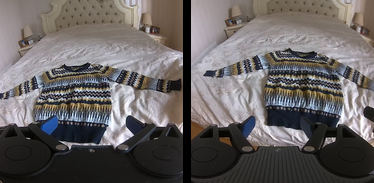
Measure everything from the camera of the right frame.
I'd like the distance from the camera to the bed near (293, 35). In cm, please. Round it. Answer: It's about 88 centimetres away.
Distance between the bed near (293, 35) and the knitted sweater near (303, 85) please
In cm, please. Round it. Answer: That's roughly 65 centimetres.
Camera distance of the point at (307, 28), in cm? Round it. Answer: Estimated at 105 centimetres.
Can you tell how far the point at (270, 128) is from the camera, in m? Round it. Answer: Close to 0.38 metres.
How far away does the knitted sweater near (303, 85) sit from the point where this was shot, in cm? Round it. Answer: I'd estimate 47 centimetres.
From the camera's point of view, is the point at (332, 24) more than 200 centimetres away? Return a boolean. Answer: false
